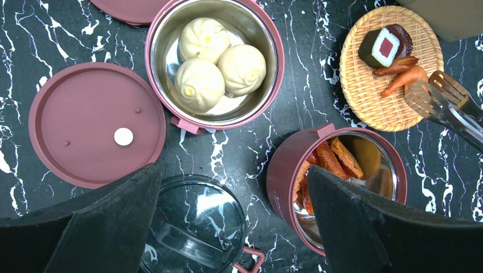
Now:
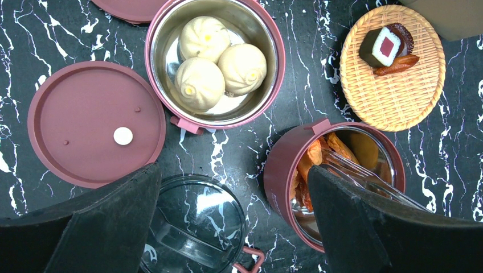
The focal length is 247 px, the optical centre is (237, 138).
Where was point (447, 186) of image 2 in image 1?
[447, 186]
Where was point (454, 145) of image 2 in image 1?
[453, 145]
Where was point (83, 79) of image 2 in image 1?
[84, 81]
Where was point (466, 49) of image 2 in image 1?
[465, 49]
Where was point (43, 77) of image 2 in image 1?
[44, 78]
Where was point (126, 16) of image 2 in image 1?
[126, 18]
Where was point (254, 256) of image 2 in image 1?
[255, 256]
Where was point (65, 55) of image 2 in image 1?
[66, 56]
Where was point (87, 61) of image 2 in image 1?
[88, 62]
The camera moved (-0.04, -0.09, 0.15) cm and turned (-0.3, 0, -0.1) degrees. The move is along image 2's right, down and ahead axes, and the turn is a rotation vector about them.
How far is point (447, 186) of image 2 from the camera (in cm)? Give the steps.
Match in image 1: (447, 186)
Lens distortion: small
With the camera's turn undone = (447, 186) rotated by (0.3, 0, 0.1) degrees = (447, 185)
Parallax in y = 185 - 186 = -1 px, too small to triangulate
Estimated depth ~ 41.6 cm
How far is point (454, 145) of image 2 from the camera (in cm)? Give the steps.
Match in image 1: (453, 145)
Lens distortion: small
With the camera's turn undone = (453, 145) rotated by (0.3, 0, 0.1) degrees = (453, 144)
Parallax in x = 453 - 454 = -1 px, too small to triangulate
Estimated depth ~ 41.3 cm
